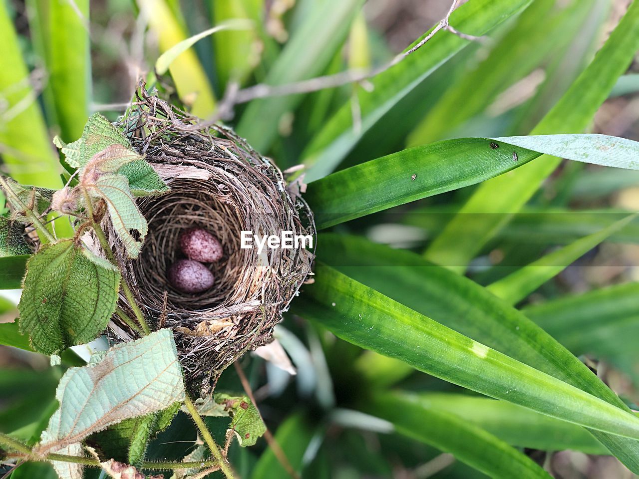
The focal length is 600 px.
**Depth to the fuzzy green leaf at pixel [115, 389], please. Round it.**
19 cm.

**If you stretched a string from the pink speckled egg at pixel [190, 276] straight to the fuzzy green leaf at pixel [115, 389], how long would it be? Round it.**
12 cm.

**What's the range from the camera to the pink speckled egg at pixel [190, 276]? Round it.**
31 cm.

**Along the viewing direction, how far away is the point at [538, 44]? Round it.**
36 cm.

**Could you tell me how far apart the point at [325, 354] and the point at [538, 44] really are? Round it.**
23 cm.

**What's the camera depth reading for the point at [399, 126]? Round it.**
38 cm.

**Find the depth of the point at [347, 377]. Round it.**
35 cm.

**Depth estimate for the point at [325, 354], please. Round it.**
34 cm.

